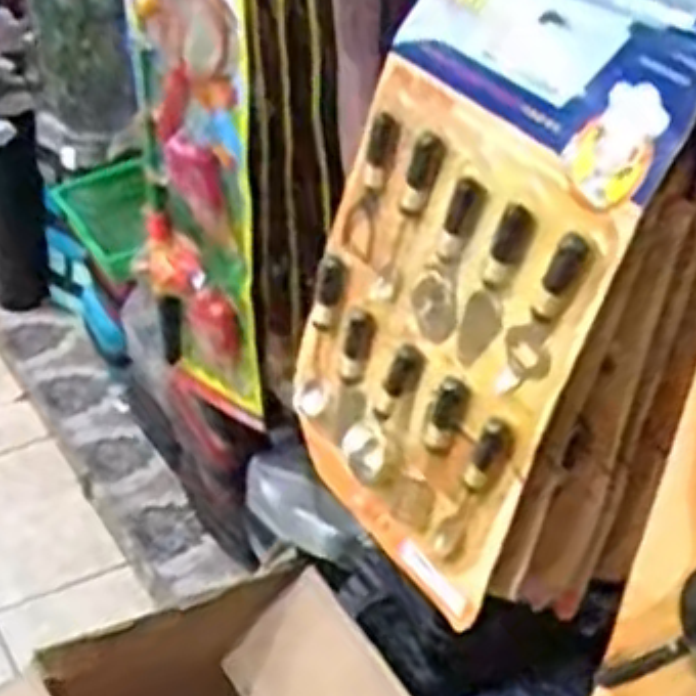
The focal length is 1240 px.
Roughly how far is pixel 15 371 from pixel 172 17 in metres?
1.240

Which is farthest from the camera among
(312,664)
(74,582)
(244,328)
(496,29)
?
(74,582)

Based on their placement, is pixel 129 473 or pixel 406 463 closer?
pixel 406 463

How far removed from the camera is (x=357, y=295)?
97.1cm

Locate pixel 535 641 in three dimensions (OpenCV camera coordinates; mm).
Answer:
(178, 281, 1185)

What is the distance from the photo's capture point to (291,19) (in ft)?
3.851

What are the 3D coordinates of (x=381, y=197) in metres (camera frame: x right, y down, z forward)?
(0.024, -0.111, 0.932)

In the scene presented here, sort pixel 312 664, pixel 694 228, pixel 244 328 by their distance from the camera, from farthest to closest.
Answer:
pixel 244 328 > pixel 312 664 > pixel 694 228

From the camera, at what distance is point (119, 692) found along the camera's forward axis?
3.773ft

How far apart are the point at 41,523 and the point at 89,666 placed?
91.6cm

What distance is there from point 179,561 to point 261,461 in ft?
1.206

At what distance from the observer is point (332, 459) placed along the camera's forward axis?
1008 mm

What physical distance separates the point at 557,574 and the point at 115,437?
1.283m

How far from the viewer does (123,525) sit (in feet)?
6.423

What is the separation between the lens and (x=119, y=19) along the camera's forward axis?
1579mm

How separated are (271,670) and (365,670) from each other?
0.305ft

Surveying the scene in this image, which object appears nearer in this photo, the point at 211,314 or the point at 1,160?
the point at 211,314

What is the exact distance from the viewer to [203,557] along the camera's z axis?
1.876 metres

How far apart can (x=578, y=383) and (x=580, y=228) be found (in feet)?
0.334

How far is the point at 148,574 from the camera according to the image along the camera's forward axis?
74.15 inches

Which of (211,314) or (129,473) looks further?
(129,473)

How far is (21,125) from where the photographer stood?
2.195 m

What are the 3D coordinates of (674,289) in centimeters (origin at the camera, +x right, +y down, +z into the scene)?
(20.5, -3.6, 80.8)
